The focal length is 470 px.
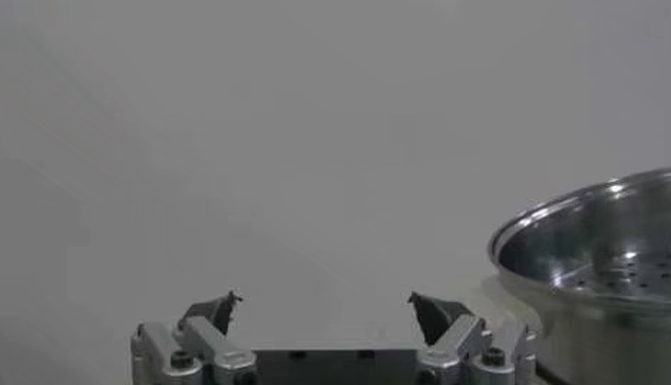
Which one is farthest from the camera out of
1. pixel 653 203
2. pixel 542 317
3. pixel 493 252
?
pixel 653 203

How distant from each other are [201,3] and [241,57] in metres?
0.081

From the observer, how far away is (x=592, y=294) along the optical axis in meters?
0.276

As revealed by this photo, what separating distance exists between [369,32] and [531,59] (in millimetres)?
202

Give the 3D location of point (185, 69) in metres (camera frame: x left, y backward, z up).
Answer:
(0.189, -0.581, 0.155)

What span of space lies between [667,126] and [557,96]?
0.483ft

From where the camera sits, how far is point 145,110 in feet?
1.926

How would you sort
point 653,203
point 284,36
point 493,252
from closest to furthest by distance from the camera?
point 493,252
point 653,203
point 284,36

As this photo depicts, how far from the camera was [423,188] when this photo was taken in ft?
2.036

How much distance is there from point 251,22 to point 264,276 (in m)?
0.329

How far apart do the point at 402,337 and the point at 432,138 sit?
10.80 inches

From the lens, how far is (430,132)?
0.608 metres

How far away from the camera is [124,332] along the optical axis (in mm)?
634

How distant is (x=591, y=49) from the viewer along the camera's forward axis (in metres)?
0.601

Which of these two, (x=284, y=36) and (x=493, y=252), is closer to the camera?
(x=493, y=252)

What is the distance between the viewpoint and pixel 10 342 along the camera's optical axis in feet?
2.062

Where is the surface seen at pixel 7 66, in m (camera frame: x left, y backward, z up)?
(0.420, -0.570, 0.162)

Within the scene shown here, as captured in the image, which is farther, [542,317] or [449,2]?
[449,2]

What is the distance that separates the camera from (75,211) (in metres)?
0.603

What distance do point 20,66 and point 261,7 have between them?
0.318 m

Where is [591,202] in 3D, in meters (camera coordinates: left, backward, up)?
(-0.229, -0.440, -0.009)

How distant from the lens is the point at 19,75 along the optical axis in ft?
1.879

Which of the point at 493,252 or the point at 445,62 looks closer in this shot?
the point at 493,252
